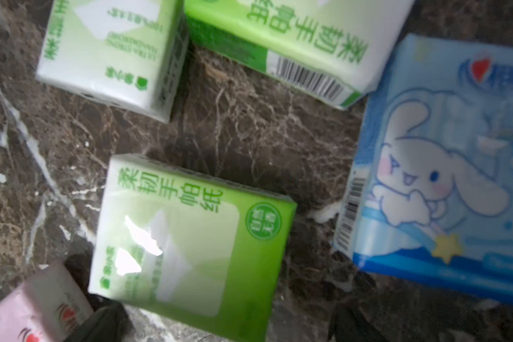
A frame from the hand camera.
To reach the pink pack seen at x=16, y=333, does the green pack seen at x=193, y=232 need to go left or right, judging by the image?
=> Left.
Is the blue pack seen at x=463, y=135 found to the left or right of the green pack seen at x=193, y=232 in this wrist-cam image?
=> Right.
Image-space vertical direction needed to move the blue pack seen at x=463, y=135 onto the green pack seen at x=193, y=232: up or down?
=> Down.
